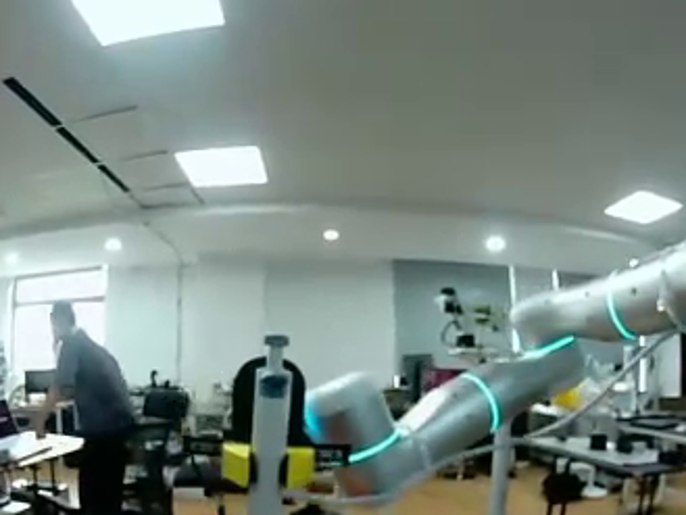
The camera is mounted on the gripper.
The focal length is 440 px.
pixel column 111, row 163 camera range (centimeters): 289.3
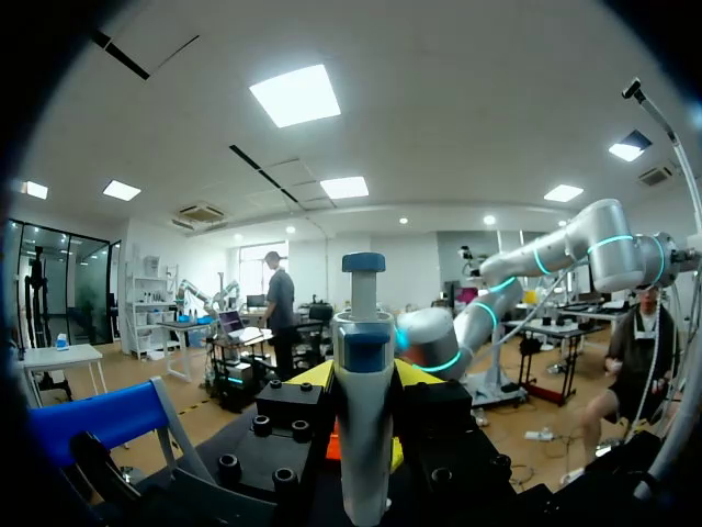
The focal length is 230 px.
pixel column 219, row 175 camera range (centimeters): 231.8
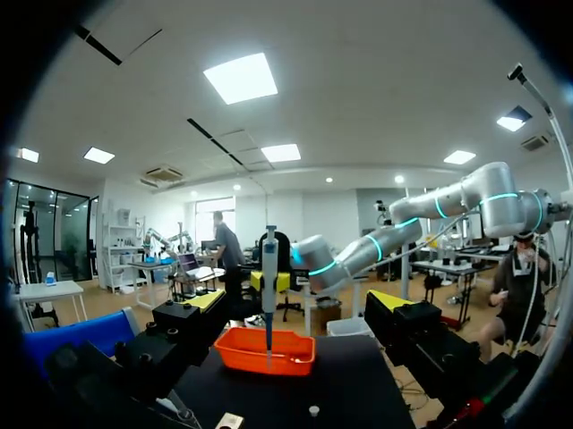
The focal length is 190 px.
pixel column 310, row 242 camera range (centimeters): 55.3
